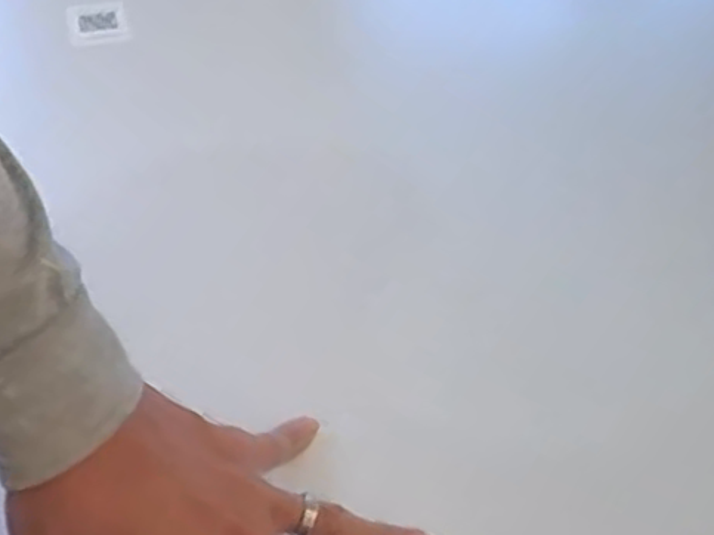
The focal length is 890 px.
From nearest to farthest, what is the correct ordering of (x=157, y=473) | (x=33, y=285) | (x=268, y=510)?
1. (x=33, y=285)
2. (x=157, y=473)
3. (x=268, y=510)

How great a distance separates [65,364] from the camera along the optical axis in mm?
328

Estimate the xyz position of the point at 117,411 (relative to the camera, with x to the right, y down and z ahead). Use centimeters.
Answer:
(-9.0, 5.4, 34.0)

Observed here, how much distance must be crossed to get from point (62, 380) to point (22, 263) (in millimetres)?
44

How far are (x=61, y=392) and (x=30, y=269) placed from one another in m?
0.046

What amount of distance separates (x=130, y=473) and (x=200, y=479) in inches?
1.32

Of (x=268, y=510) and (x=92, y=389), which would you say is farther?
(x=268, y=510)

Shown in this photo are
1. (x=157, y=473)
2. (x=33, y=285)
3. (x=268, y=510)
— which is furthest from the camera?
(x=268, y=510)

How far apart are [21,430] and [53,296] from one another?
0.160 ft

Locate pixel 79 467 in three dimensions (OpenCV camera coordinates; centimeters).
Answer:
(-10.2, 7.3, 33.1)

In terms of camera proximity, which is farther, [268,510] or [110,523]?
[268,510]

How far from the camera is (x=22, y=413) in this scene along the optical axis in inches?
12.63

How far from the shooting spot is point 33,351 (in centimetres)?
32.1

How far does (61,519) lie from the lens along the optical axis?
332 millimetres

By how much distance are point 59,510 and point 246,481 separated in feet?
0.270

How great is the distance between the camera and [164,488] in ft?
1.147

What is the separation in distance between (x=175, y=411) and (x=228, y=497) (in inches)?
1.71

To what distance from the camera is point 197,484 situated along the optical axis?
36.3cm

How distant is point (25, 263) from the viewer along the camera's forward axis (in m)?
0.319

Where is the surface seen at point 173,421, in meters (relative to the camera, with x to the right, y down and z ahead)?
(-0.077, 0.065, 0.381)

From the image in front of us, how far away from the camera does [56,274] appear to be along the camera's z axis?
32.7 centimetres

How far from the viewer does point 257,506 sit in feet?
1.251
